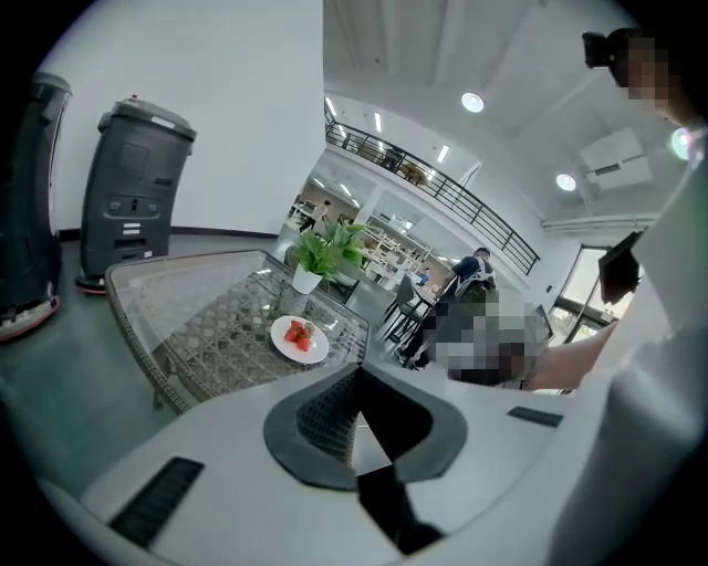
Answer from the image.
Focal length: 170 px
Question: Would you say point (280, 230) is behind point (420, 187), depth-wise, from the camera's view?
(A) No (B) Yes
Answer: A

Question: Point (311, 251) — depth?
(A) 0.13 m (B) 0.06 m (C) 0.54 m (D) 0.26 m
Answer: C

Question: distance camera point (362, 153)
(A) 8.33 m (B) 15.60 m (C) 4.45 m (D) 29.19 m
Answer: C

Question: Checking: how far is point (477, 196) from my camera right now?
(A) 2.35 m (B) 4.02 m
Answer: B

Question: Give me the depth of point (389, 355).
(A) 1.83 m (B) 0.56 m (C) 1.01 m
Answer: A

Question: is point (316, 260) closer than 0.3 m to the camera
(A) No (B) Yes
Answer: A

